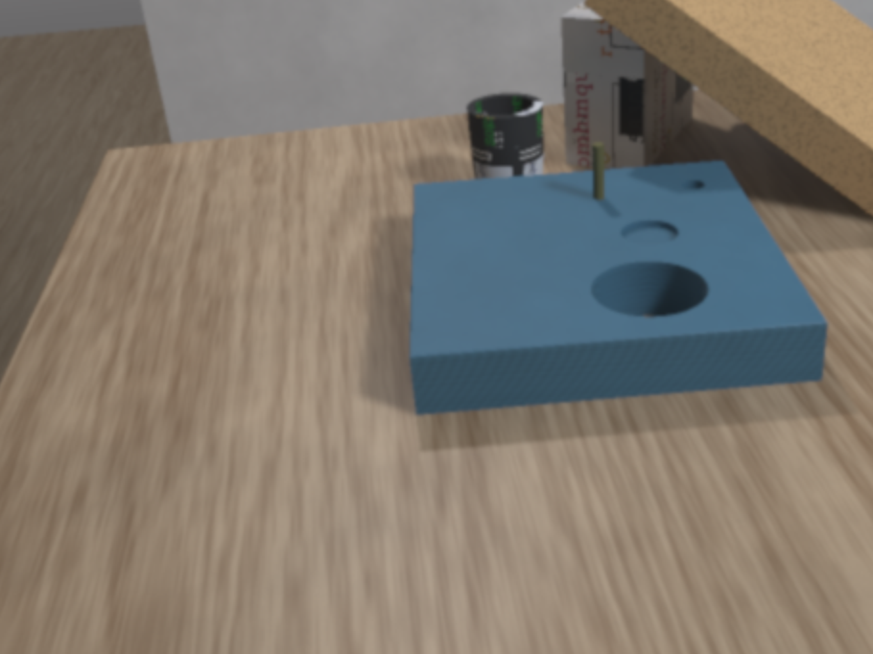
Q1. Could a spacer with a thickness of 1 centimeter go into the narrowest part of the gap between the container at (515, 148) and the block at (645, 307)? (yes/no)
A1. yes

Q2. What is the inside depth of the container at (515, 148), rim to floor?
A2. around 4 centimeters

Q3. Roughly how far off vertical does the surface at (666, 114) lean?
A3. around 0 deg

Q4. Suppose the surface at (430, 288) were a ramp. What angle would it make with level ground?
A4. around 0 deg

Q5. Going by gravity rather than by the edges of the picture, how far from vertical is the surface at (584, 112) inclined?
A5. around 0 deg

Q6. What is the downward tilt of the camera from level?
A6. around 30 deg

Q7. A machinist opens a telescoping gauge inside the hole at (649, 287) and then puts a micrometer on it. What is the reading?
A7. around 4 centimeters

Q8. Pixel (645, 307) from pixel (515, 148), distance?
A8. around 13 centimeters

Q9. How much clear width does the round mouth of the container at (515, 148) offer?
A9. around 3 centimeters

